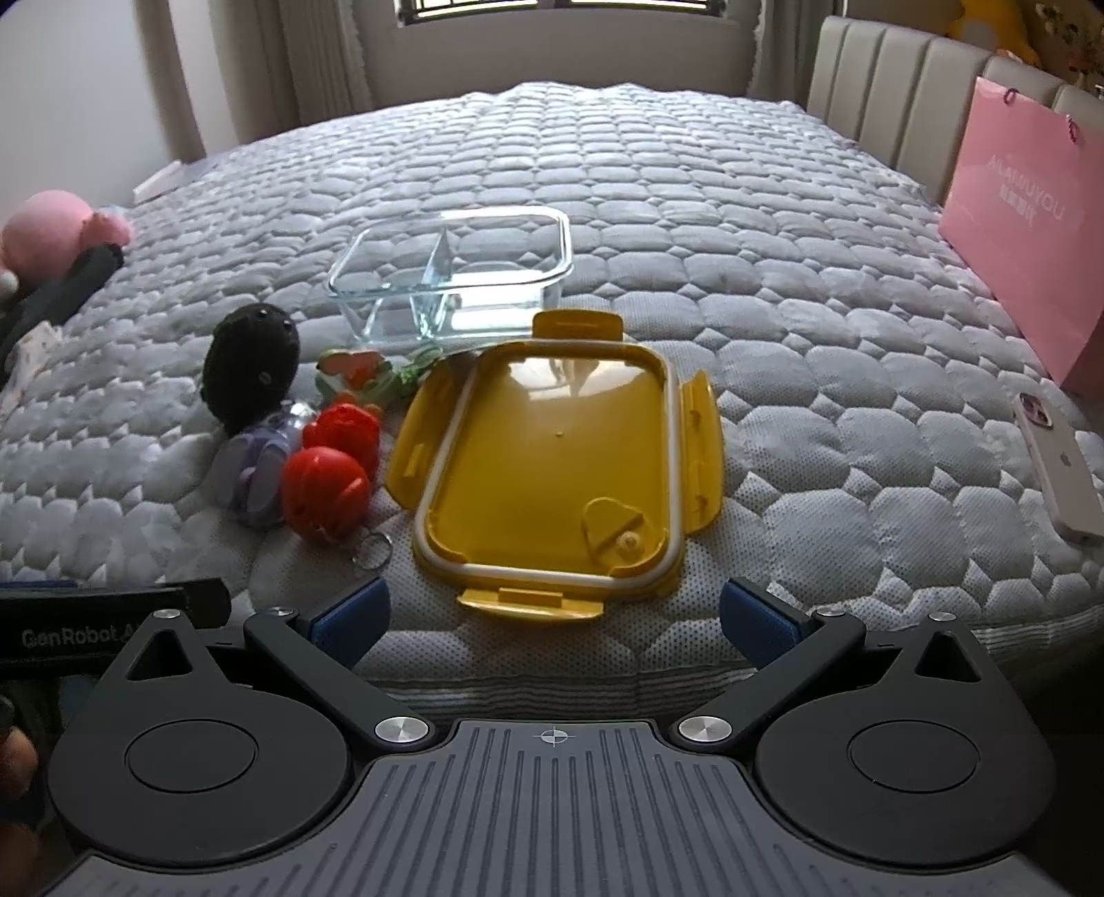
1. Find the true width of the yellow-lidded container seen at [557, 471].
17.7 cm
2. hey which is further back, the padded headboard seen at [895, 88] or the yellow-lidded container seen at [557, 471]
the padded headboard
